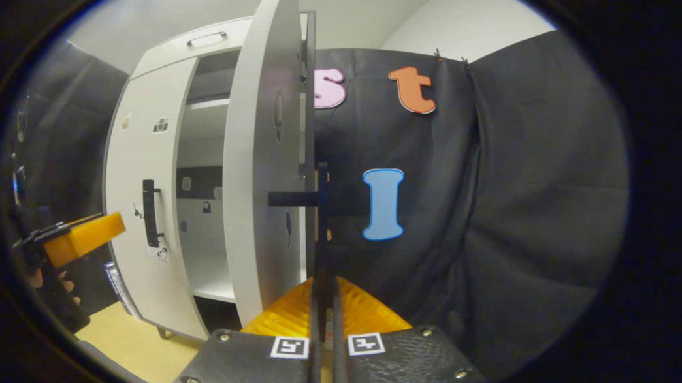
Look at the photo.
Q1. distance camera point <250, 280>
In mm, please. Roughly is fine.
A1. 85 mm

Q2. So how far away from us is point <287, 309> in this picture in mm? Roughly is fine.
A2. 90 mm

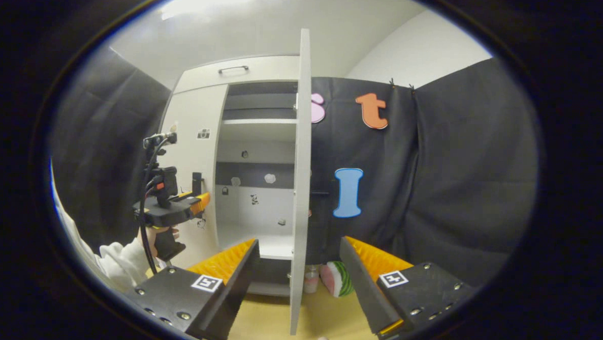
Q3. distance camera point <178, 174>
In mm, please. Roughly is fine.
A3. 404 mm

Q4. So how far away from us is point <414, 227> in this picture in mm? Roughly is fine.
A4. 756 mm

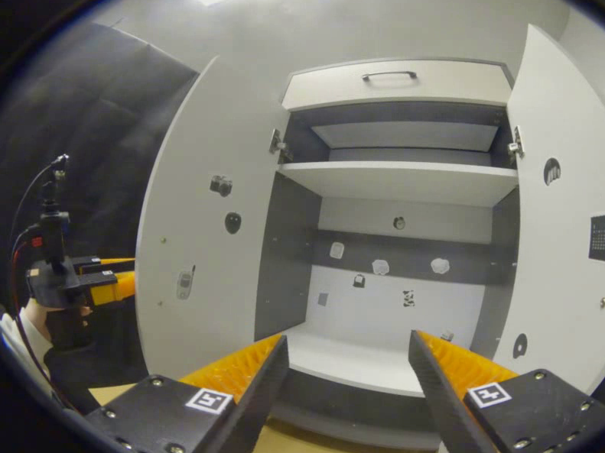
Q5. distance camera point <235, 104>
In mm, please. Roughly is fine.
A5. 389 mm

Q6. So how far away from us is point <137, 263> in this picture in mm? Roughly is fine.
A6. 270 mm

